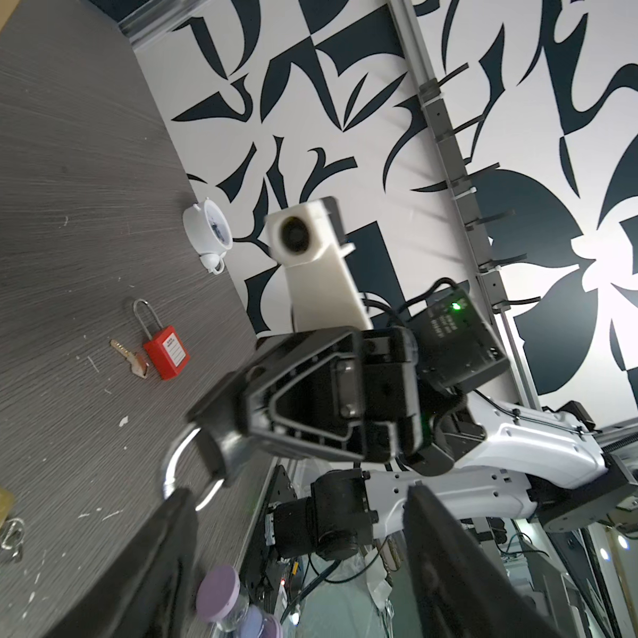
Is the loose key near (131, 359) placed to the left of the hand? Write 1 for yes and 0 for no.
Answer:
1
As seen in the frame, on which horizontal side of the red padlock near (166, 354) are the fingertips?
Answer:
right
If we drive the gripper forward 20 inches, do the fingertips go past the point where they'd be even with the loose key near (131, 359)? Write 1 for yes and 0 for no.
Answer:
1
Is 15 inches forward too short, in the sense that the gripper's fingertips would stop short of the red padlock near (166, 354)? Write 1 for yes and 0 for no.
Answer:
0
